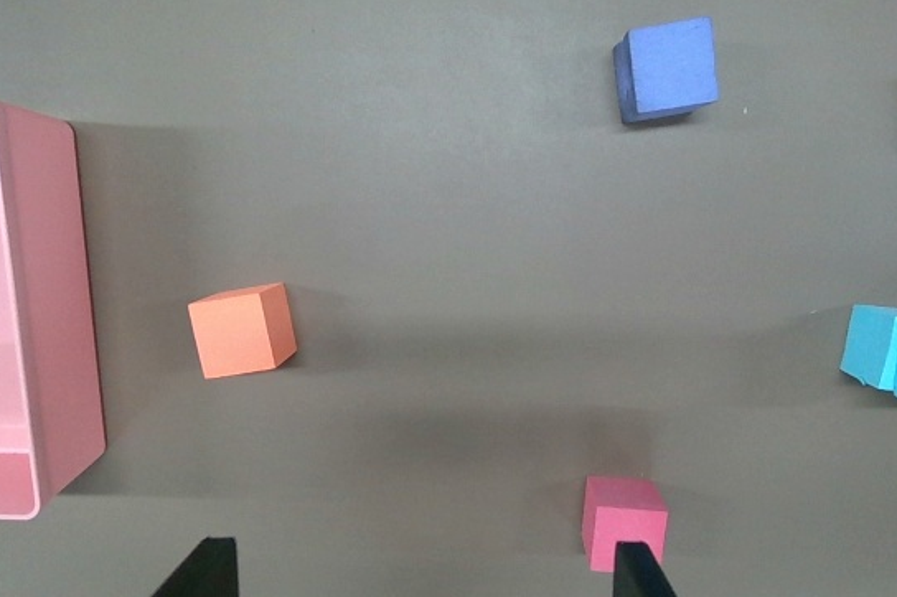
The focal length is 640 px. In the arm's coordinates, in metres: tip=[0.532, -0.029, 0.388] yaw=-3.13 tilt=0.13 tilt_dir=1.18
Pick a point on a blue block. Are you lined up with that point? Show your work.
Blue block: at (663, 63)
Going straight down, the gripper lands at: (480, 289)
Offset right in the picture ≈ 0.136 m
Offset up in the picture ≈ 0.172 m
Picture right, in the arm's axes = (cos(yaw), sin(yaw)) = (cos(-3.13), sin(-3.13)) = (-1.000, -0.012)
Picture up, in the arm's axes = (-sin(yaw), cos(yaw)) = (0.012, -1.000)
Move = offset right · picture right + offset up · picture up = 0.136 · (-1.000, -0.012) + 0.172 · (0.012, -1.000) = (-0.134, -0.174) m
New position = tip + move = (0.532, -0.029) + (-0.134, -0.174) = (0.398, -0.203) m
Length of the move = √((-0.134)² + (-0.174)²) = 0.220 m
Lined up (within 0.02 m)? 0.220 ≥ 0.02, so no
